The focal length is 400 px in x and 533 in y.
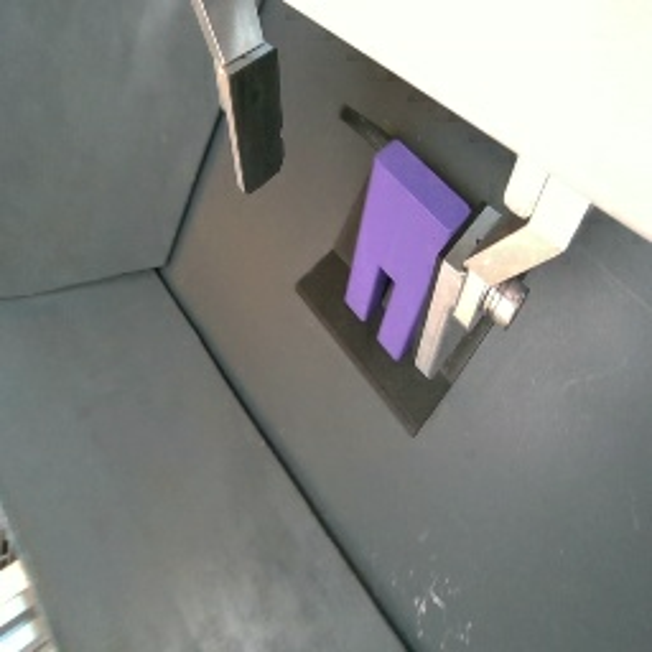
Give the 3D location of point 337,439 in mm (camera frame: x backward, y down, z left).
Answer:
(-337, 72, -16)

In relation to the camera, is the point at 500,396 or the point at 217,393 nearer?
the point at 500,396

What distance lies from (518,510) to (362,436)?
11.7 cm

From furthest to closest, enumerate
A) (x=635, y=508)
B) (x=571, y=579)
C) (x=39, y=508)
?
(x=39, y=508) > (x=571, y=579) > (x=635, y=508)

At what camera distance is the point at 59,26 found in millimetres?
326

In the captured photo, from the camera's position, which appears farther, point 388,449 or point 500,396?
point 388,449

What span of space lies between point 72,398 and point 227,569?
0.198 meters

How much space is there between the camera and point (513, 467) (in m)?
0.266

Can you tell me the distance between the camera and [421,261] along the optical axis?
0.219 m

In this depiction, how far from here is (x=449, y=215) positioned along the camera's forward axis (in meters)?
0.201

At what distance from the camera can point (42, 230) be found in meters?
0.397

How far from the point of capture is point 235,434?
1.216ft

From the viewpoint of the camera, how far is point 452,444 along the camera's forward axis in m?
0.286

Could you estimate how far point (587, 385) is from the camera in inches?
9.46

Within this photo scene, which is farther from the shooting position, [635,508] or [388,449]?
[388,449]

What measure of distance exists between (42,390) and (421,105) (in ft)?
1.298

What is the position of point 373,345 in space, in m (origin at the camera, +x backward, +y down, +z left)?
(-0.285, 0.010, -0.039)

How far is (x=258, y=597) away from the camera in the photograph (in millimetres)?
323

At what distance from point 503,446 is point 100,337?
37.9 centimetres

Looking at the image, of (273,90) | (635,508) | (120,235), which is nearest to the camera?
(273,90)

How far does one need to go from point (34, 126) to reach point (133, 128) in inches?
3.43

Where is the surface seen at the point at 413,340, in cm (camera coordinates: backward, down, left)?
(-28.3, 0.8, -6.8)

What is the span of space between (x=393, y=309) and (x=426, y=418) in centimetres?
6.1
